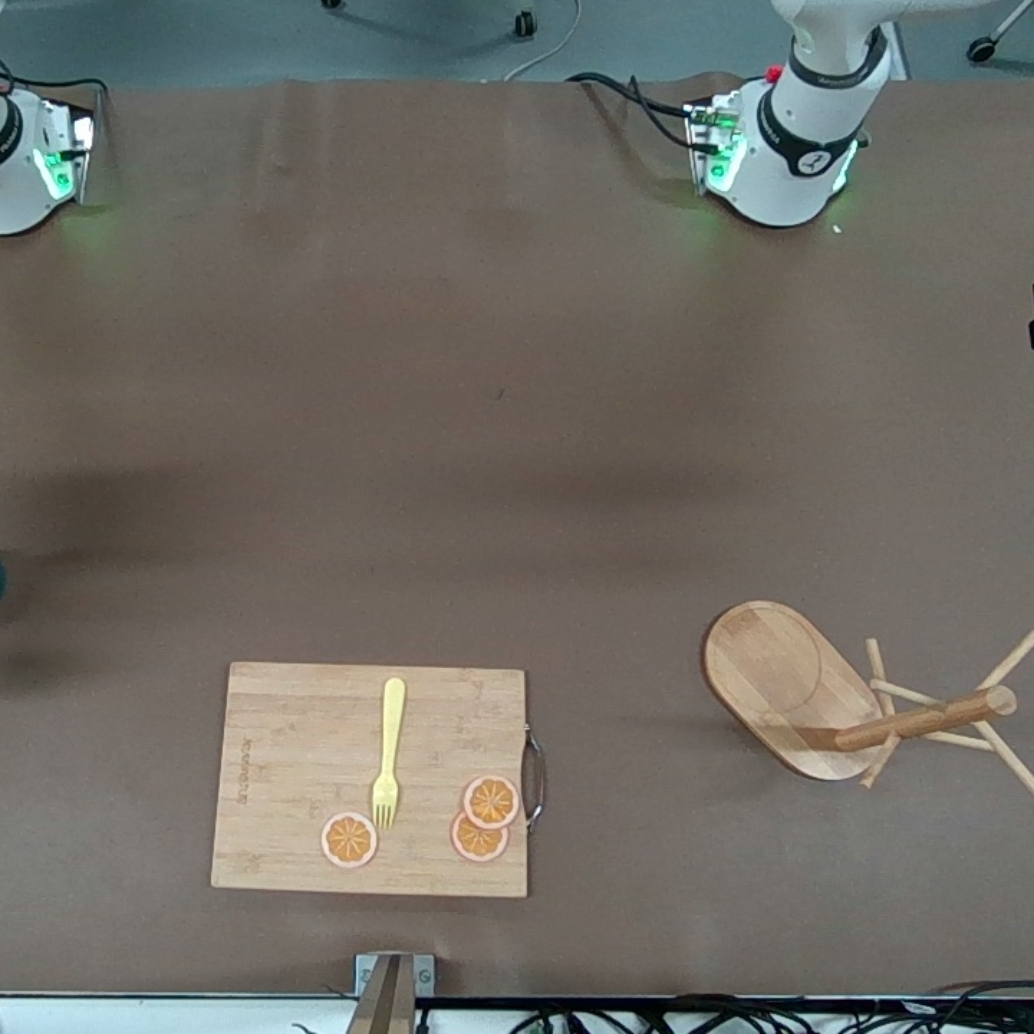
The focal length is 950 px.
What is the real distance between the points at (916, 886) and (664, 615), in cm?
37.4
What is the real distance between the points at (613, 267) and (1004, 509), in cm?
55.7
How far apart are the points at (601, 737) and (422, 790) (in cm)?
20.6
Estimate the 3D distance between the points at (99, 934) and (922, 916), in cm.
85.0
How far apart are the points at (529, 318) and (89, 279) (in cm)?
58.8
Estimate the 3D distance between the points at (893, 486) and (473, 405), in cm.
51.6
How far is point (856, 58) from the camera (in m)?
1.02
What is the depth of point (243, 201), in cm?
129.8
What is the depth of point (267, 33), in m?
2.48
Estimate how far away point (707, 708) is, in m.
1.05
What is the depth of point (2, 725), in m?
1.06
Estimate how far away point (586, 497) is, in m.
1.15
